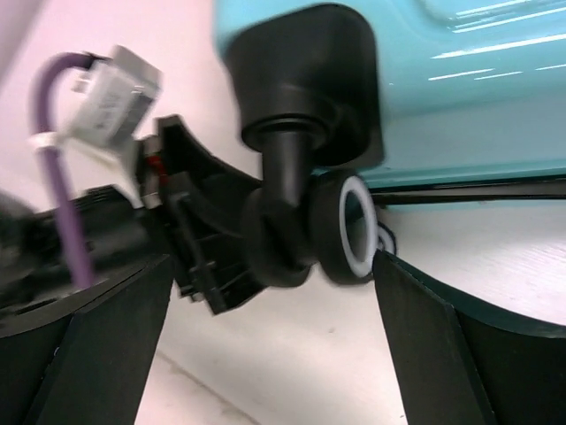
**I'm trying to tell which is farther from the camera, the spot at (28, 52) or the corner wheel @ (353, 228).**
the spot at (28, 52)

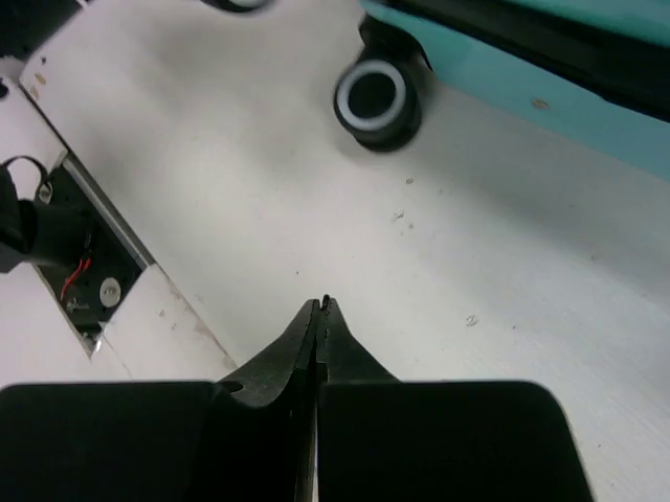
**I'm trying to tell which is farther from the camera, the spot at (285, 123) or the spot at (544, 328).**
the spot at (285, 123)

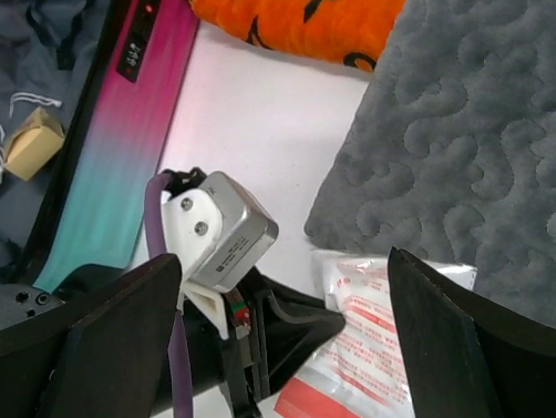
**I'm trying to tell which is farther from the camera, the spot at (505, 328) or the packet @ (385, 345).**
the packet @ (385, 345)

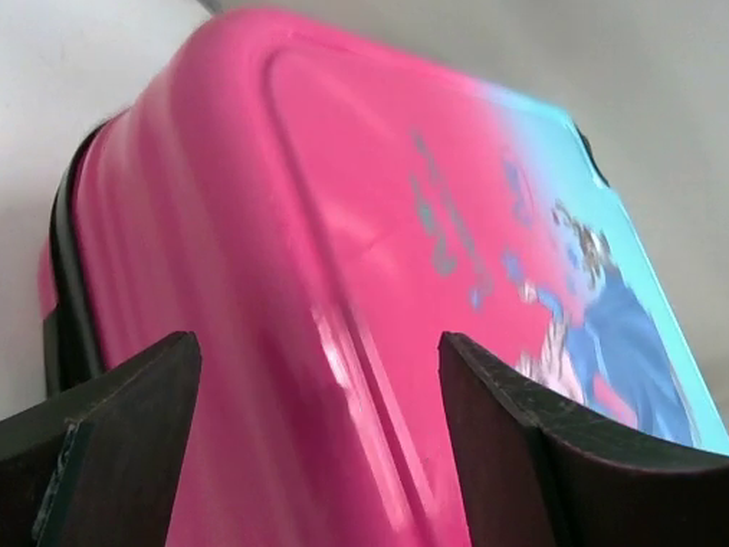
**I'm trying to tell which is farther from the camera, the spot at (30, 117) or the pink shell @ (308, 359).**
the spot at (30, 117)

